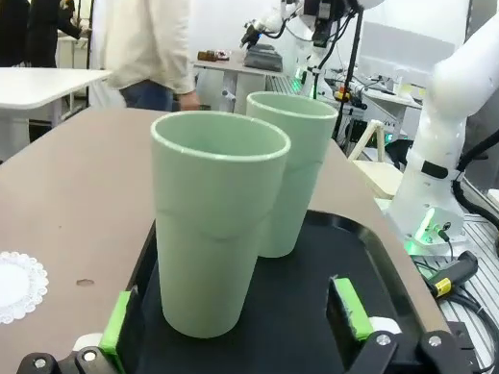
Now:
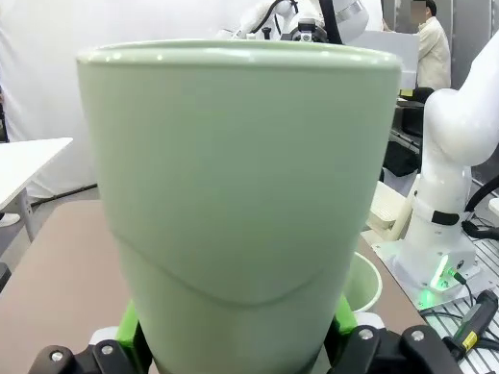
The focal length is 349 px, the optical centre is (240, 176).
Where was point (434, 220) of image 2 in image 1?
[423, 170]
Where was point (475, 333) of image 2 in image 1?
[449, 280]
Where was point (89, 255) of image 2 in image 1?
[111, 136]
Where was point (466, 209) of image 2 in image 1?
[457, 168]
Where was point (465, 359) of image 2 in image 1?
[437, 305]
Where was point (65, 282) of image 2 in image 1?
[85, 148]
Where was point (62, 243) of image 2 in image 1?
[89, 127]
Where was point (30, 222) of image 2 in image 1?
hidden
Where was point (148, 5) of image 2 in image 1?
out of view
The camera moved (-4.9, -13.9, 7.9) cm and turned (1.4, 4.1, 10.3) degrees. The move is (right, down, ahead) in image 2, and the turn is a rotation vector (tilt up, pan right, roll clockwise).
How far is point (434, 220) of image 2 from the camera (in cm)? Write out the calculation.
Match in image 1: (423, 170)
Lens distortion: too large to triangulate
Estimated depth ≈ 58.6 cm
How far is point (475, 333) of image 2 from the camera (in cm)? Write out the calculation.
Match in image 1: (449, 280)
Lens distortion: too large to triangulate
Estimated depth ≈ 45.9 cm
